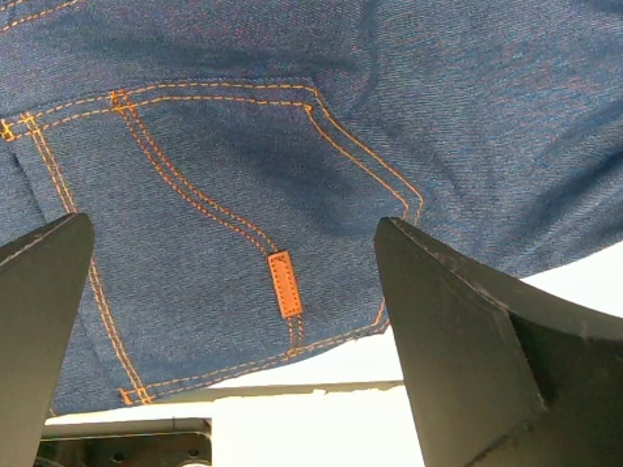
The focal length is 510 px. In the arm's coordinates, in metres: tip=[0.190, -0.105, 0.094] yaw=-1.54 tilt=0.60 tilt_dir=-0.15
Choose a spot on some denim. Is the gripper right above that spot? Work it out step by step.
Denim: at (238, 52)
Spot straight below the gripper: (218, 151)
Gap right in the picture ≈ 0.009 m
Gap up in the picture ≈ 0.043 m
Picture right, in the arm's axes = (cos(yaw), sin(yaw)) = (cos(-1.54), sin(-1.54)) = (0.031, -1.000)
Picture up, in the arm's axes = (-sin(yaw), cos(yaw)) = (1.000, 0.031)
Move = gap right × picture right + gap up × picture up = 0.009 × (0.031, -1.000) + 0.043 × (1.000, 0.031) = (0.043, -0.008) m
Goal = tip + move = (0.190, -0.105) + (0.043, -0.008) = (0.233, -0.113) m
Distance to move = √(0.043² + (-0.008)²) = 0.044 m
Lined up (within 0.02 m)? 0.044 ≥ 0.02, so no
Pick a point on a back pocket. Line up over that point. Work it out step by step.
Back pocket: at (233, 200)
Spot straight below the gripper: (218, 151)
Gap right in the picture ≈ 0.006 m
Gap up in the picture ≈ -0.024 m
Picture right, in the arm's axes = (cos(yaw), sin(yaw)) = (cos(-1.54), sin(-1.54)) = (0.031, -1.000)
Picture up, in the arm's axes = (-sin(yaw), cos(yaw)) = (1.000, 0.031)
Move = gap right × picture right + gap up × picture up = 0.006 × (0.031, -1.000) + (-0.024) × (1.000, 0.031) = (-0.024, -0.007) m
Goal = tip + move = (0.190, -0.105) + (-0.024, -0.007) = (0.166, -0.112) m
Distance to move = √((-0.024)² + (-0.007)²) = 0.025 m
Lined up before moving (within 0.02 m)? 0.025 ≥ 0.02, so no
